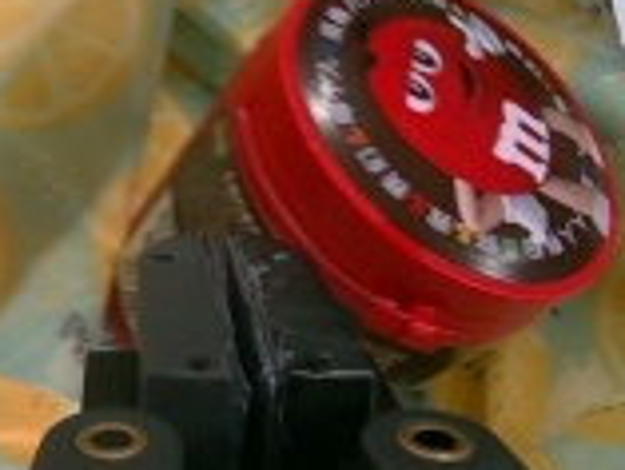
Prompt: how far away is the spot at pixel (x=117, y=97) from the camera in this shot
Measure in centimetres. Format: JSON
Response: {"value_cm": 17.9}

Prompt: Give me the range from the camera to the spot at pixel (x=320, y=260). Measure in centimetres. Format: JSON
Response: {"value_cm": 13.1}

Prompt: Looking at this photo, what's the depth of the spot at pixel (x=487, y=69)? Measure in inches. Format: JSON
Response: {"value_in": 6.0}

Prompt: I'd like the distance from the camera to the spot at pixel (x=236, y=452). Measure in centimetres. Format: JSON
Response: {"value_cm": 8.0}

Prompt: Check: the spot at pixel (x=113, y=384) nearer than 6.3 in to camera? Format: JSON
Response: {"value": true}

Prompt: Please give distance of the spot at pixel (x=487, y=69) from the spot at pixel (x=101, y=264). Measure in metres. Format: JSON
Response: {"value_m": 0.080}

